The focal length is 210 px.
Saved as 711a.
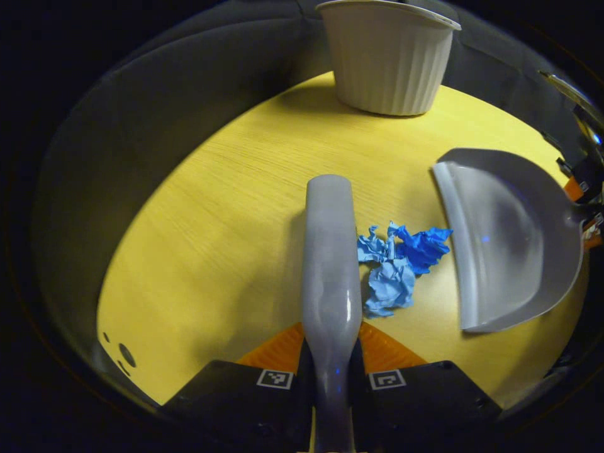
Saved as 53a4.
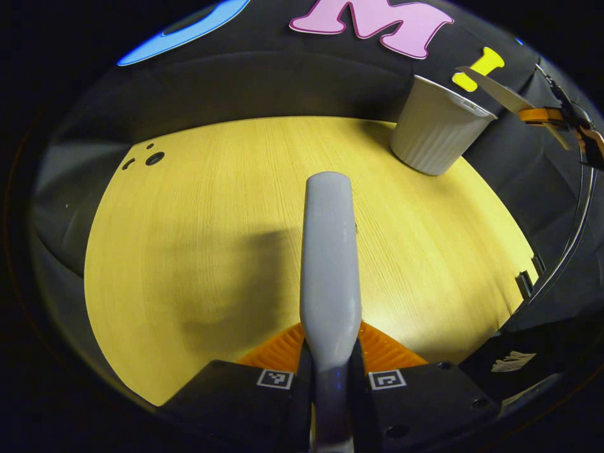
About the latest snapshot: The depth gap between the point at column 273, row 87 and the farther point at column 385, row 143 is 0.105 m.
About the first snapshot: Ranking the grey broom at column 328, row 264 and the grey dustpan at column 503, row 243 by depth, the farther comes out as the grey dustpan.
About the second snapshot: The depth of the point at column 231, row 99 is 0.351 m.
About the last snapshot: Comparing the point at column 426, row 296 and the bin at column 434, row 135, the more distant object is the bin at column 434, row 135.
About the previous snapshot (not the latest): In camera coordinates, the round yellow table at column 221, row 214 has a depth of 0.219 m.
